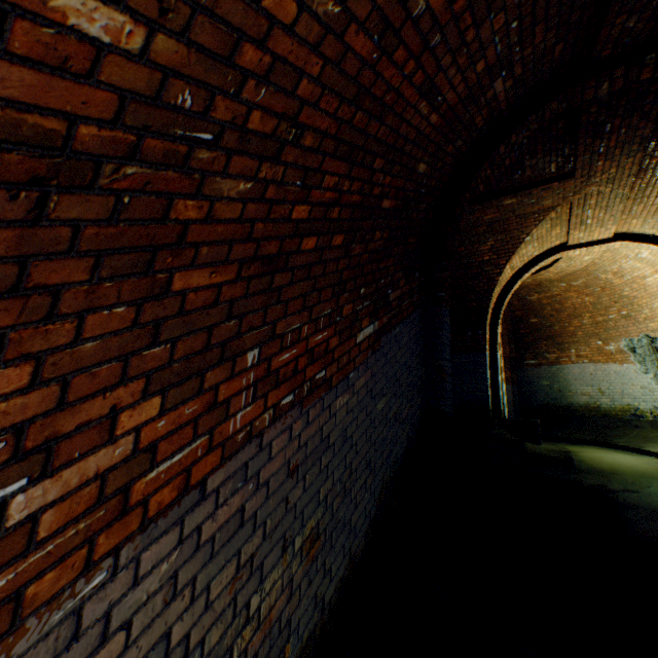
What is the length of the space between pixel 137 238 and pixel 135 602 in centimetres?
121

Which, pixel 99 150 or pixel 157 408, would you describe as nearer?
pixel 99 150

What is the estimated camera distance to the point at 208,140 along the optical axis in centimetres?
114

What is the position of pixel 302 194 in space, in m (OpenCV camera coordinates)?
(-0.14, -0.70, 1.72)

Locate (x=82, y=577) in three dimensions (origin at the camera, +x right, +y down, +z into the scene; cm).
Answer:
(-73, 74, 98)

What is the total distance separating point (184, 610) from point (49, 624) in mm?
468

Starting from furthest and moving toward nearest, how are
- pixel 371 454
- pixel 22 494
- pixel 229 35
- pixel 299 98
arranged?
pixel 371 454, pixel 299 98, pixel 229 35, pixel 22 494

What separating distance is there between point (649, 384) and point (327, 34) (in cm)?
1195

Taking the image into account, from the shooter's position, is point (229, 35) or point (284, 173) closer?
point (229, 35)

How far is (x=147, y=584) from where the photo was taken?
114 centimetres

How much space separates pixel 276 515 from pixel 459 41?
2989 millimetres

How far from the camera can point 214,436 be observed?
1.39 m

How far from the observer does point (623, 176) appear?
5.34m

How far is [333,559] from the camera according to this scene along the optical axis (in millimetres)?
2076

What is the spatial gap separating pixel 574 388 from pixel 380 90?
1221 cm

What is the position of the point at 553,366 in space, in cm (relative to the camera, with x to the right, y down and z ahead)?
(769, 128, 1126)

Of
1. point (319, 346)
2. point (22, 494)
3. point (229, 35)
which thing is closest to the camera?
point (22, 494)

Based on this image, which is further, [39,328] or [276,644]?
[276,644]

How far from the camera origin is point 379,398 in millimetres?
2836

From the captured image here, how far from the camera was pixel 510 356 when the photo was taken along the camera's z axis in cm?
1183

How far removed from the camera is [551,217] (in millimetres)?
6645

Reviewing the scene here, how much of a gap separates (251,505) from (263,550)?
0.25 meters

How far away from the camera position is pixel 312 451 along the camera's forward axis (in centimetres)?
197
